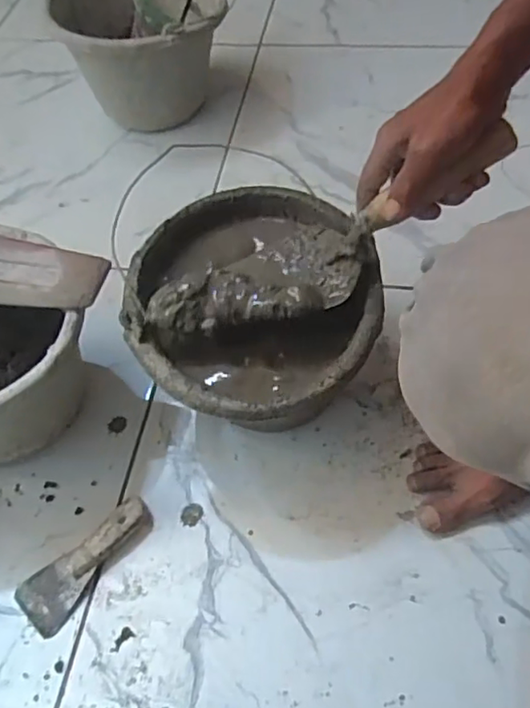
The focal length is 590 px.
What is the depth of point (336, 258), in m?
0.455
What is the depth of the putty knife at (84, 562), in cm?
53.4
